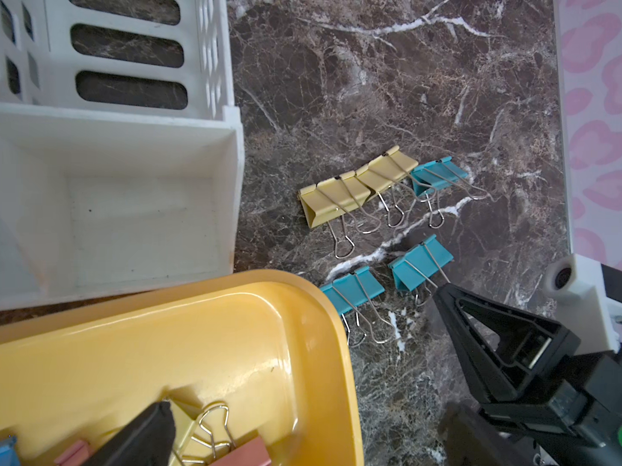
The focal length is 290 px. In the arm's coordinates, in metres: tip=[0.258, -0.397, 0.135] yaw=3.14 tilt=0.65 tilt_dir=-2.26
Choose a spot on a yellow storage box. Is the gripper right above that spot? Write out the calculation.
Yellow storage box: at (333, 355)
Going straight down, the gripper lands at: (235, 337)
Gap right in the image ≈ 0.045 m
Gap up in the image ≈ -0.003 m
Image right, in the arm's axes = (cos(yaw), sin(yaw)) = (cos(3.14), sin(3.14)) = (-1.000, 0.002)
Image up, in the arm's axes = (-sin(yaw), cos(yaw)) = (-0.002, -1.000)
Move = gap right * image right + gap up * image up = 0.045 * (-1.000, 0.002) + (-0.003) * (-0.002, -1.000) = (-0.045, 0.003) m
Goal = tip + move = (0.258, -0.397) + (-0.045, 0.003) = (0.213, -0.394) m
Distance to move = sqrt((-0.045)^2 + 0.003^2) = 0.045 m
Lined up (within 0.02 m)? 0.045 >= 0.02, so no
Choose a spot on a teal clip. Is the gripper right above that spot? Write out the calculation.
Teal clip: at (420, 262)
Going straight down, the gripper lands at: (235, 337)
Gap right in the image ≈ 0.161 m
Gap up in the image ≈ 0.046 m
Image right, in the arm's axes = (cos(yaw), sin(yaw)) = (cos(3.14), sin(3.14)) = (-1.000, 0.002)
Image up, in the arm's axes = (-sin(yaw), cos(yaw)) = (-0.002, -1.000)
Move = gap right * image right + gap up * image up = 0.161 * (-1.000, 0.002) + 0.046 * (-0.002, -1.000) = (-0.161, -0.046) m
Goal = tip + move = (0.258, -0.397) + (-0.161, -0.046) = (0.097, -0.443) m
Distance to move = sqrt((-0.161)^2 + (-0.046)^2) = 0.167 m
Lined up (within 0.02 m)? 0.167 >= 0.02, so no
